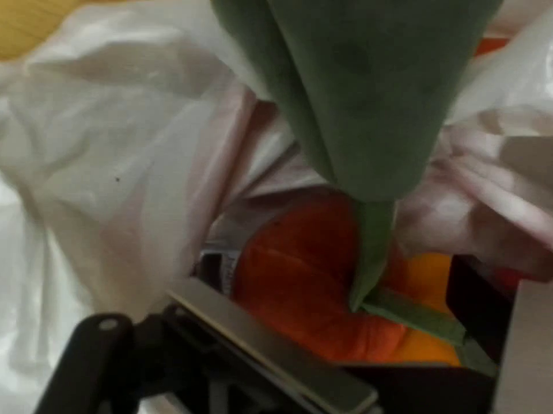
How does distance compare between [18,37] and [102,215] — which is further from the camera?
[102,215]

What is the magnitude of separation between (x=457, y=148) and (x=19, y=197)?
181 millimetres

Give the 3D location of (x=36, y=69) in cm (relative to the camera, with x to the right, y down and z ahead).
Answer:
(-8.9, -5.1, 15.2)

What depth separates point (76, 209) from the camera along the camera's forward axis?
178 millimetres

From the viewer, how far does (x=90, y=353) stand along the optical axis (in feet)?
0.295

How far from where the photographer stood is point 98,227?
0.182 m

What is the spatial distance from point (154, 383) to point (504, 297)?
0.105m

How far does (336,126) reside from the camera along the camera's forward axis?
122 mm

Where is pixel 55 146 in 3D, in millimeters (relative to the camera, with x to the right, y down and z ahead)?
(-89, -24, 165)

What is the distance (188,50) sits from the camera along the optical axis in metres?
0.158

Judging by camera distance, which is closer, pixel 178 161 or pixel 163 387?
pixel 163 387

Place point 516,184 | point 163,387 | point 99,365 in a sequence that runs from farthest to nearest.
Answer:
point 516,184
point 163,387
point 99,365

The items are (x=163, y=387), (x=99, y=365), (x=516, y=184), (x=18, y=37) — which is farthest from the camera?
(x=516, y=184)

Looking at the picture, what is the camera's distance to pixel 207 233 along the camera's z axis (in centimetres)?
18.3

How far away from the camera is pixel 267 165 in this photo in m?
0.180

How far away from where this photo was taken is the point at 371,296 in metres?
0.164

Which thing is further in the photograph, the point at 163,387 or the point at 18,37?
the point at 18,37

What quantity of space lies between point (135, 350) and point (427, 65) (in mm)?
102

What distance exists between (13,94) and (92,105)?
0.092 feet

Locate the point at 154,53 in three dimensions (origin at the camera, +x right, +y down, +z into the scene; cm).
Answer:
(-4.5, -5.7, 15.6)

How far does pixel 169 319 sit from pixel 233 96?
3.70 inches

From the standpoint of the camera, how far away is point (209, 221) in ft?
0.598

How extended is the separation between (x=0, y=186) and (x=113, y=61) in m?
0.070
